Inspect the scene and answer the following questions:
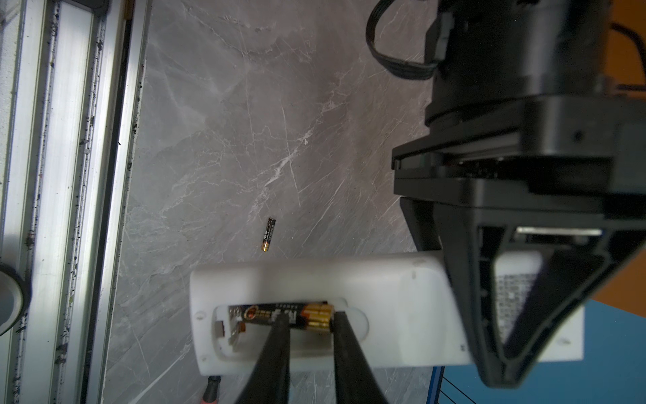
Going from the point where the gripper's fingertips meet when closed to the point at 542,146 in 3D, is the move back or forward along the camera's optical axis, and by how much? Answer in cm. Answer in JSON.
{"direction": "back", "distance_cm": 4.1}

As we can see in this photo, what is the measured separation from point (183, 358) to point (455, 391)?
0.692 m

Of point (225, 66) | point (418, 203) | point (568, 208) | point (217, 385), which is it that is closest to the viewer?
point (568, 208)

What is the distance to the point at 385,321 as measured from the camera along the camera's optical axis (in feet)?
0.329

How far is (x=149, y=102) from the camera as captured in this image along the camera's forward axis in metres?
0.239

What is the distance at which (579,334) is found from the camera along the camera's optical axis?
9.8cm

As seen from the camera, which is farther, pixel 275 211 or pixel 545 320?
pixel 275 211

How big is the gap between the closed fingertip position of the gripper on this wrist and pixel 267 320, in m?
0.021

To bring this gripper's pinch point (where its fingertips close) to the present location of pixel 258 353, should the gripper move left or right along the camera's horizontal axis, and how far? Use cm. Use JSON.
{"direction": "left", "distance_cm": 2.5}

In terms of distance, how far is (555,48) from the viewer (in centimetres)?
7.1

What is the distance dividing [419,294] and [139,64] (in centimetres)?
31.0

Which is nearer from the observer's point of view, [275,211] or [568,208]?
[568,208]

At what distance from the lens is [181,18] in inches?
9.58

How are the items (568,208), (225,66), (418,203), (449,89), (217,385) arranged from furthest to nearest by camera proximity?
(217,385), (225,66), (418,203), (449,89), (568,208)

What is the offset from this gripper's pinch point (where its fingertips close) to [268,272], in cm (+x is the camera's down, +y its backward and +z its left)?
(-1.8, -0.9, 2.0)

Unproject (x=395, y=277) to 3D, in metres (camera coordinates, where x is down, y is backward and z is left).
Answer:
(0.034, -0.099, -0.035)

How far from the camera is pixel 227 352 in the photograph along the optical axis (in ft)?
0.343

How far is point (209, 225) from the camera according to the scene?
0.931 ft

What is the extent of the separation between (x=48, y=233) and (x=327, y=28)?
0.395 metres

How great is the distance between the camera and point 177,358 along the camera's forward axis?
0.931ft

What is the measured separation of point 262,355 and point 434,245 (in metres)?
0.102

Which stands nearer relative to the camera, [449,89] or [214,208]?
[449,89]

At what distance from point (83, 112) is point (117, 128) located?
26 millimetres

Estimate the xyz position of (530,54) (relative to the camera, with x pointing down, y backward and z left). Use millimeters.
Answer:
(-43, -74, -70)

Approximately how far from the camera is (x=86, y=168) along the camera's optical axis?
224 millimetres

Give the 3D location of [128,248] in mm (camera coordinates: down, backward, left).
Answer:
(54, -245, 201)

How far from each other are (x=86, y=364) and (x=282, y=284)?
30.5cm
